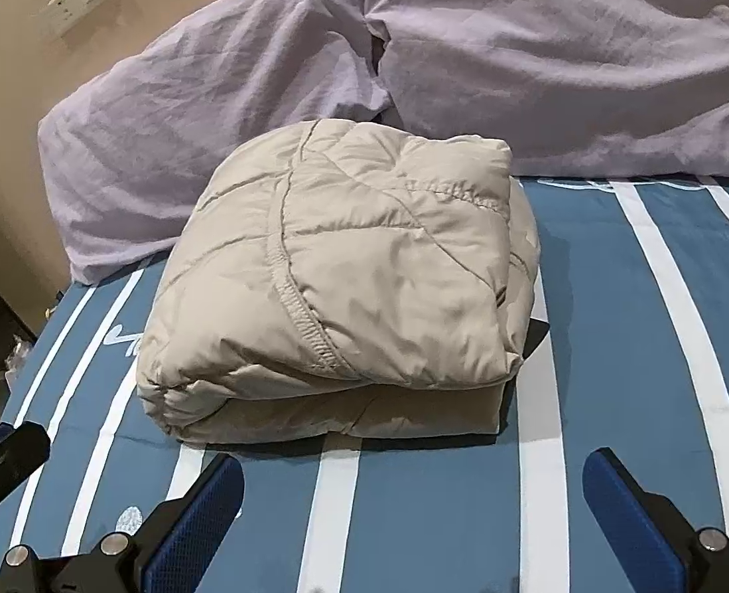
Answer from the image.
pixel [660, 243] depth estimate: 12.0 inches
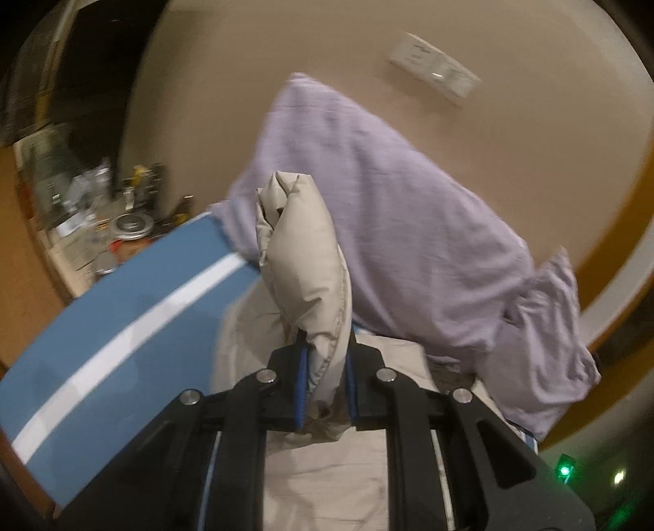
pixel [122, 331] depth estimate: 8.7 inches
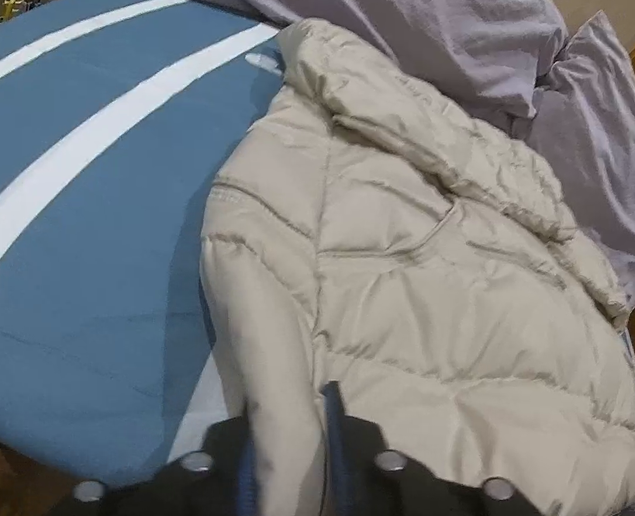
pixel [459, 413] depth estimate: 5.5 inches
